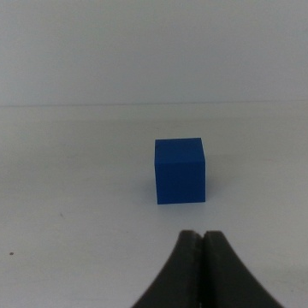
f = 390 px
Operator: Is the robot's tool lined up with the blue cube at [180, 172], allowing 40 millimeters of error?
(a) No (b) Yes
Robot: a
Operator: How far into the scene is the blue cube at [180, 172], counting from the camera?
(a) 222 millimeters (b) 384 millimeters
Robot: b
